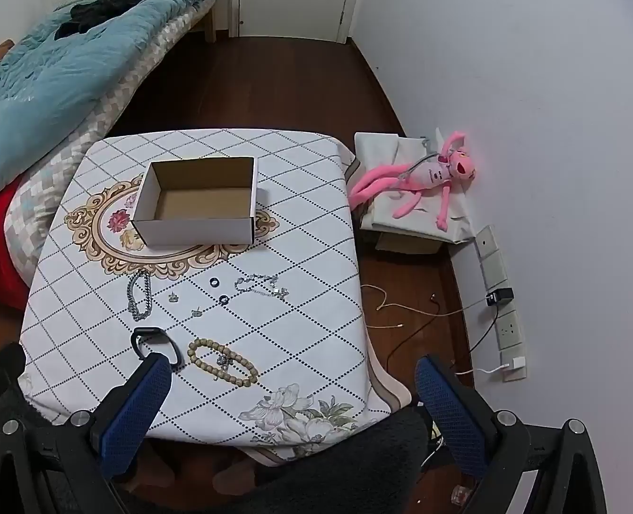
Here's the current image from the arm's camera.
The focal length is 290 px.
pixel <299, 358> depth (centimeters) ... 36.6
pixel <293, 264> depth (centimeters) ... 42.9
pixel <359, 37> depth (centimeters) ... 167.4
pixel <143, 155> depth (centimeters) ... 48.6
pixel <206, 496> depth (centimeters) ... 53.6
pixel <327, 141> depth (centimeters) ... 57.3
